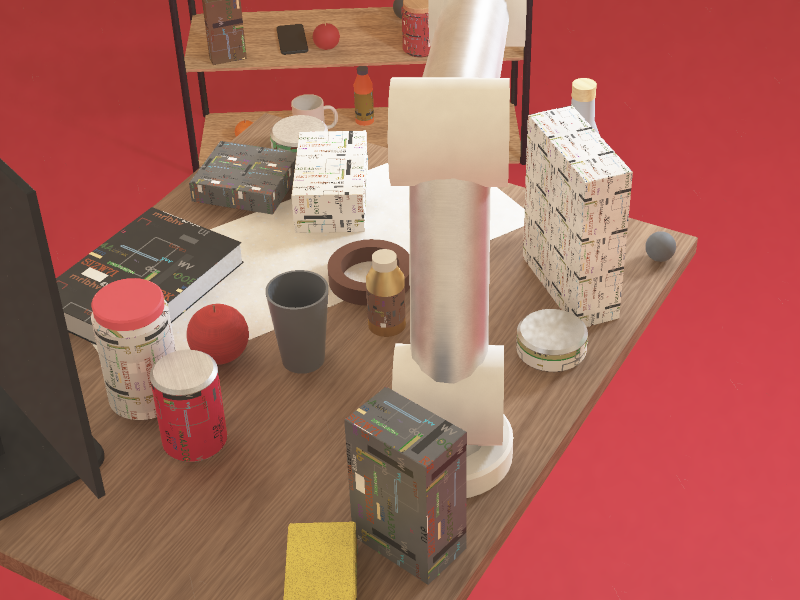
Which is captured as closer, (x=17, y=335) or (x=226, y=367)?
(x=17, y=335)

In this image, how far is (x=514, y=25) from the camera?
167.7cm

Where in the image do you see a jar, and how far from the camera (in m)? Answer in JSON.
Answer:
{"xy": [131, 342], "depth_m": 1.544}

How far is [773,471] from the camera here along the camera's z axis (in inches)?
109.44

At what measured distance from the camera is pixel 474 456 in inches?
59.73

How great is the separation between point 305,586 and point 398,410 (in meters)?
0.197

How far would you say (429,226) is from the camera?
1.396 meters

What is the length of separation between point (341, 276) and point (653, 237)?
1.339 feet

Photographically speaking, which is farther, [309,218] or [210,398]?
[309,218]

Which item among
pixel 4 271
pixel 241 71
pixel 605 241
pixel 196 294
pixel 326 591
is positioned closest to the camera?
pixel 4 271

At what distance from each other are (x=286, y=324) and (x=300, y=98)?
2.201 meters

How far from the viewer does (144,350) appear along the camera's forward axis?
155.6cm

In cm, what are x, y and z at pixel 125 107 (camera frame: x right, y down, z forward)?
(-77.3, -54.2, 393.8)

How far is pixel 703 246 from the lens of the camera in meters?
3.362

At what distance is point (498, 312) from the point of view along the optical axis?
1762 mm

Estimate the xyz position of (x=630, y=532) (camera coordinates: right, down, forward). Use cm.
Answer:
(43.9, 44.3, 266.6)

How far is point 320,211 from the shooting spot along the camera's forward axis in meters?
1.881

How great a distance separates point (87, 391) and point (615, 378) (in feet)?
5.179
